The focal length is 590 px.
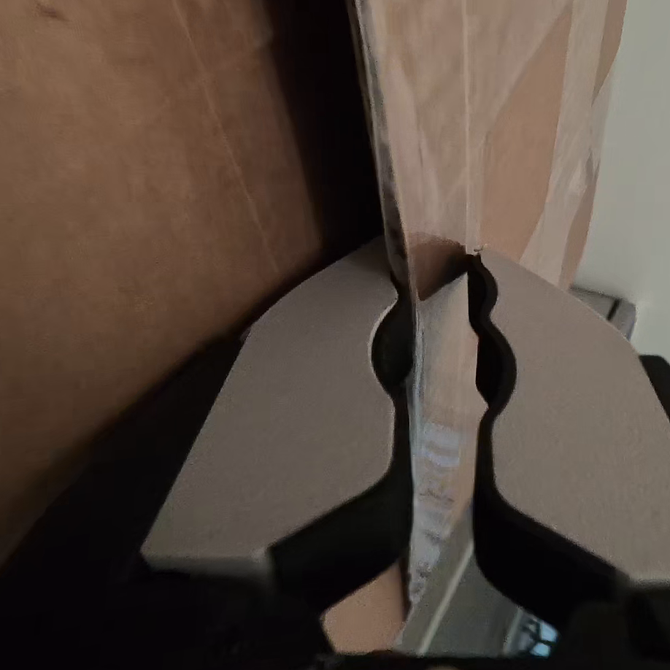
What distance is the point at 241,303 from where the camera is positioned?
10.3 cm

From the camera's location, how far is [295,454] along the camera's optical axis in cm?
7.9

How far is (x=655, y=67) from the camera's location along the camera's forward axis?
0.95 metres

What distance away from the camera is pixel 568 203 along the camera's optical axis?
0.933 ft

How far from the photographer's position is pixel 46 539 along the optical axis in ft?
0.24

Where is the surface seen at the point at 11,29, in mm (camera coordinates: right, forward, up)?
(-30, 61, 29)

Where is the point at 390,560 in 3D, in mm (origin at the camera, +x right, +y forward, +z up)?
(8, 74, -28)

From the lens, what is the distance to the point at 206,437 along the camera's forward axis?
0.272ft

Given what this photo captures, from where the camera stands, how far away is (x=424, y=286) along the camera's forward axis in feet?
0.38

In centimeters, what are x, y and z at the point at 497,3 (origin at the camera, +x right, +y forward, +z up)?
(3.5, 11.5, 7.0)

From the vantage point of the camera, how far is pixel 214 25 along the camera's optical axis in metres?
0.08

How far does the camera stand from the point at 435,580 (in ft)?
5.38
